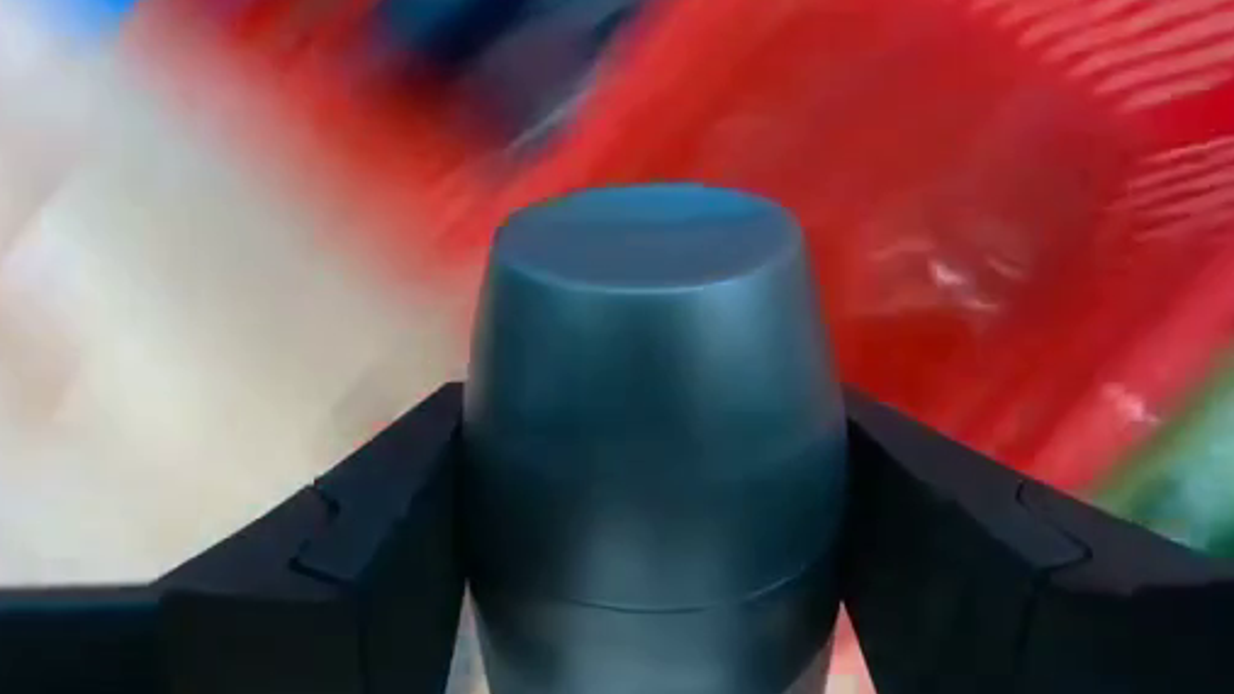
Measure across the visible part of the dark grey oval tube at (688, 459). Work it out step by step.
Actual span ~ 4.0 cm
Endpoints: (463, 459), (843, 459)
Span in the image = 843 - 463 = 380 px
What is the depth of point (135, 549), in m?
0.268
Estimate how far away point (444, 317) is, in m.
0.242
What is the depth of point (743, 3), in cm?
20.6
